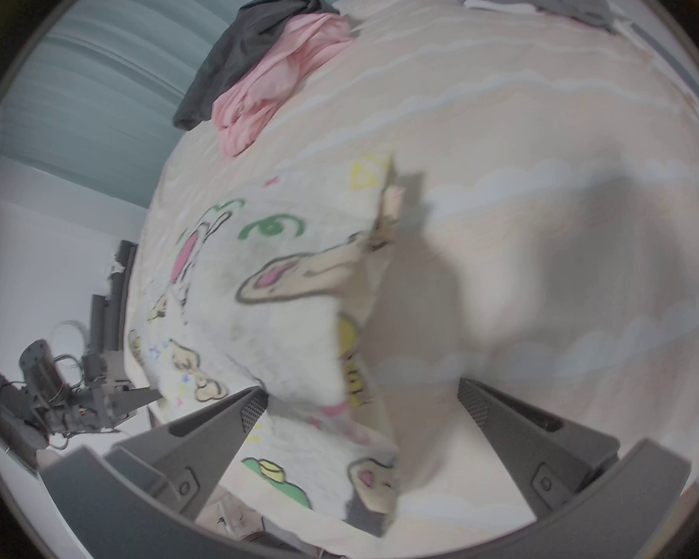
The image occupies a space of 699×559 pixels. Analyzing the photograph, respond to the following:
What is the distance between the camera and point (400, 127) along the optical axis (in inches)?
4.21

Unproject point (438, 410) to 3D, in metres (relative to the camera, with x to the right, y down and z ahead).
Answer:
(0.038, 0.056, 0.072)

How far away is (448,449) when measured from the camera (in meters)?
0.065

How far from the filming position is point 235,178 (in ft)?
0.678

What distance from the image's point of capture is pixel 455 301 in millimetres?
78

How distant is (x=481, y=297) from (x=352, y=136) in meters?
0.131

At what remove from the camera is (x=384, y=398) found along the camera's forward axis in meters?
0.084

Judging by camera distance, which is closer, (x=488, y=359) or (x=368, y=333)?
(x=488, y=359)

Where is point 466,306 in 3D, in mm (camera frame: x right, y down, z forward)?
(48, 11, 75)

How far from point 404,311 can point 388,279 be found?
17mm

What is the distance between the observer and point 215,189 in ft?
0.772

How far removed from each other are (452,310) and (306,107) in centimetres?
22.4

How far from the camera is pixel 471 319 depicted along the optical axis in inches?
2.87

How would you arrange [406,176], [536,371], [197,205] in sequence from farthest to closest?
1. [197,205]
2. [406,176]
3. [536,371]

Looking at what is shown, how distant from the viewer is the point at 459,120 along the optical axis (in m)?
0.088

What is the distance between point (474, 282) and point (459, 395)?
48 mm

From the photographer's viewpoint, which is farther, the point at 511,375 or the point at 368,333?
the point at 368,333

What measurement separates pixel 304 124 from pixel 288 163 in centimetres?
4.7

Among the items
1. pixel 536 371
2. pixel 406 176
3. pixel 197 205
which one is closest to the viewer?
pixel 536 371

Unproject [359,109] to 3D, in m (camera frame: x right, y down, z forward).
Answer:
(0.006, -0.131, 0.128)

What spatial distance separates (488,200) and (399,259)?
50mm

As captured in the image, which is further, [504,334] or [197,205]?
[197,205]

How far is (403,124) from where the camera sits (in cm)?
10.6
